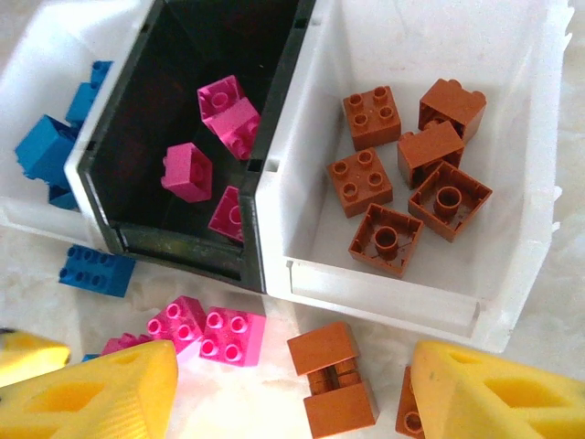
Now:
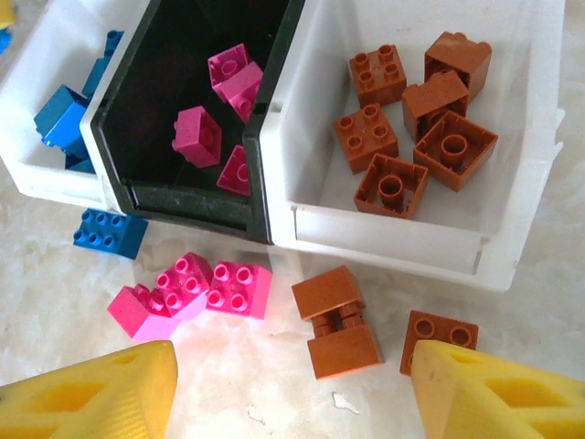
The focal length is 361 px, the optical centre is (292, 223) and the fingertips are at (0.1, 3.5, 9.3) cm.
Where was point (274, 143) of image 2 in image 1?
[270, 202]
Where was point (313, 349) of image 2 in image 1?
[309, 407]
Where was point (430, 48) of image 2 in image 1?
[425, 95]
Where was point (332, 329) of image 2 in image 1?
[328, 384]
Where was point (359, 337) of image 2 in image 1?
[356, 397]
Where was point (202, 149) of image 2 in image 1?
[193, 188]
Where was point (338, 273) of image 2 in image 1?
[334, 329]
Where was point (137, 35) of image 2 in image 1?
[125, 72]
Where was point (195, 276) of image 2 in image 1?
[187, 323]
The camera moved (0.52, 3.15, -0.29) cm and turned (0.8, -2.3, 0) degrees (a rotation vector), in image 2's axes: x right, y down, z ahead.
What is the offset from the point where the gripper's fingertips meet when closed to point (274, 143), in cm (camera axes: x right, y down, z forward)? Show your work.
Same point in image 1: (270, 202)
Lens distortion: small
With the camera's turn undone = (270, 202) rotated by (-0.8, 2.3, 0) degrees = (285, 207)
Parallax in y = 207 - 143 = 64 px
Pixels from centre = 207 - 223 = -16 px
Depth = (focal length × move down - pixels from centre × move ahead) / parallax = (361 × 3.15 - (-16) × (-0.29)) / 64 = (1137.15 - 4.64) / 64 = 1132.51 / 64 = 17.7 cm
Right of the camera = (x - centre x) × depth / focal length = (274 - 292) × 17.7 / 361 = -0.9 cm
Down from the camera = (y - centre y) × depth / focal length = (143 - 223) × 17.7 / 361 = -3.9 cm
From the fingertips = (right, down, depth) - fingertips = (-0.9, -3.9, 17.7) - (0.1, 3.5, 9.3) = (-1.0, -7.4, 8.4) cm
If I closed now, would that point be between the fingertips? no
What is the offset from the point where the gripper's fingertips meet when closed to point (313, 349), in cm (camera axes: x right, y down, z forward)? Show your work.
Same point in image 1: (309, 407)
Lens distortion: small
With the camera's turn undone = (309, 407) rotated by (-0.8, 2.3, 0) degrees = (324, 414)
Parallax in y = 414 - 349 = 65 px
Pixels from centre = 414 - 223 = 191 px
Depth = (focal length × move down - pixels from centre × move ahead) / parallax = (361 × 3.15 - 191 × (-0.29)) / 65 = (1137.15 - (-55.39)) / 65 = 1192.54 / 65 = 18.3 cm
Right of the camera = (x - centre x) × depth / focal length = (313 - 292) × 18.3 / 361 = 1.1 cm
Down from the camera = (y - centre y) × depth / focal length = (349 - 223) × 18.3 / 361 = 6.4 cm
From the fingertips = (right, down, depth) - fingertips = (1.1, 6.4, 18.3) - (0.1, 3.5, 9.3) = (1.0, 2.9, 9.0) cm
If I closed now, would that point be between the fingertips? no
